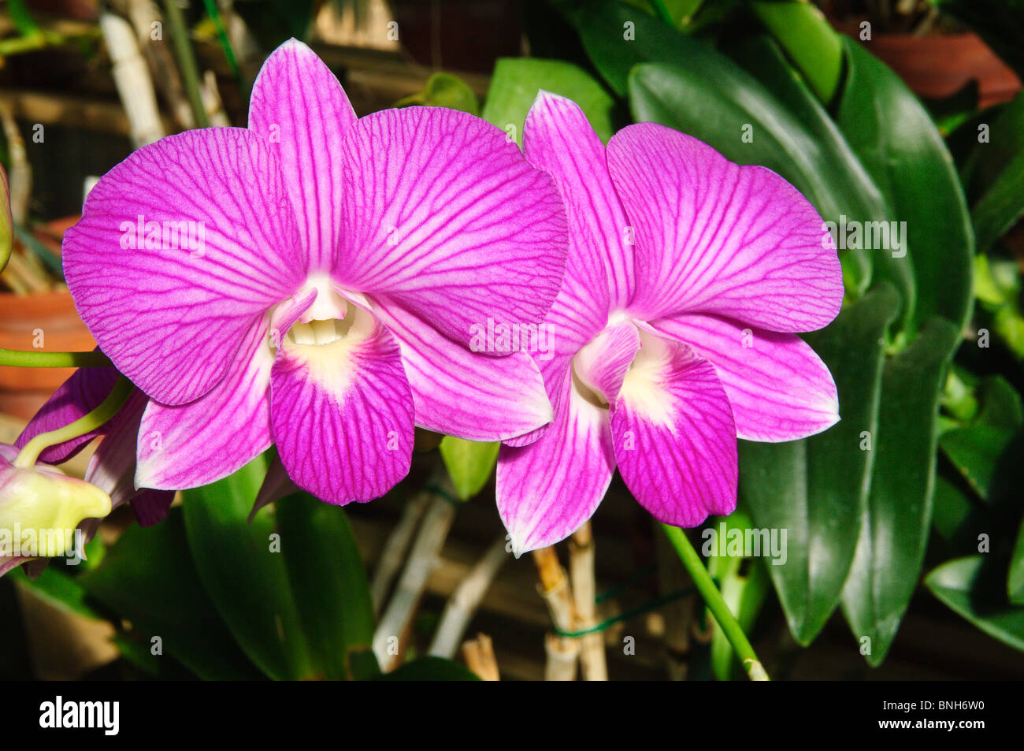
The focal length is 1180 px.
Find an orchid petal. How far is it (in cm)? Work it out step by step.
Position in the image: (170, 280)
Opposite edges: (133, 381), (238, 128)
Apparent size = sqrt((238 - 133)^2 + (381 - 128)^2) = 274 px
Actual size: about 3.7 cm
Distance = focal length * actual size / apparent size = 1180 * 3.7 / 274 = 15.9 cm
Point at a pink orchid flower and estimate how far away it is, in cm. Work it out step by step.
Position in the image: (317, 286)
Opposite edges: (80, 310), (563, 253)
Apparent size = sqrt((563 - 80)^2 + (310 - 253)^2) = 486 px
Actual size: about 6.8 cm
Distance = focal length * actual size / apparent size = 1180 * 6.8 / 486 = 16.5 cm
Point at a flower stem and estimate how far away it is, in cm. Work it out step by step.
Position in the image: (715, 603)
Opposite edges: (668, 525), (762, 678)
Apparent size = sqrt((762 - 668)^2 + (678 - 525)^2) = 180 px
Actual size: about 2.8 cm
Distance = focal length * actual size / apparent size = 1180 * 2.8 / 180 = 18.4 cm
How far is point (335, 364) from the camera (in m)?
0.170
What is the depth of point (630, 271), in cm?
18.2
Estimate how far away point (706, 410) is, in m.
0.178
